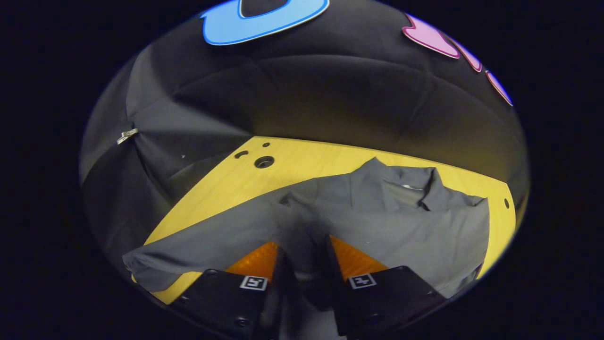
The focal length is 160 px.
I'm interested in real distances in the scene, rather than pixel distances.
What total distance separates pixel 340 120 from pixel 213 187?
39.2 cm

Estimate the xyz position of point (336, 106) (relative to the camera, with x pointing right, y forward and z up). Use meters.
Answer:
(0.080, 0.319, 0.182)

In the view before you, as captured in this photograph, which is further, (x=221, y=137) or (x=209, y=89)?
(x=221, y=137)

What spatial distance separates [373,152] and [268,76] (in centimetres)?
35.6

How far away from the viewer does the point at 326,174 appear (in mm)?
334

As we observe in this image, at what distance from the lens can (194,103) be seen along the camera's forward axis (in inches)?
16.86

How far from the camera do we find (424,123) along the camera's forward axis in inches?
10.00

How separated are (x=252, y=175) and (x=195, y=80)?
1.447ft

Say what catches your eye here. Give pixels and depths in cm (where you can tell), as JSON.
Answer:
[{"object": "dark grey collared cloth garment", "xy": [377, 212]}, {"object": "yellow wooden counter", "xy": [302, 163], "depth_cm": 37.5}, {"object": "long sleeve", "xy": [188, 245]}]

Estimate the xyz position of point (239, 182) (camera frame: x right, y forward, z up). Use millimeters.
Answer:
(-161, 358, -26)

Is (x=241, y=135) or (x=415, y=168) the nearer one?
(x=415, y=168)

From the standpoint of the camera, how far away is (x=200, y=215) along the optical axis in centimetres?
28.4

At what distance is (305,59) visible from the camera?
22.8cm

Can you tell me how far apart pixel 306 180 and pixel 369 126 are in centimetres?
22.3

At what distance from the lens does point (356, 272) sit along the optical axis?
75 mm

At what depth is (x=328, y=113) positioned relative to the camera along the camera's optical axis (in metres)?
0.346

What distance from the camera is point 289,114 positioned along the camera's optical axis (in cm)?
38.9

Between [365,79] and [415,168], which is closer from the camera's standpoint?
[365,79]
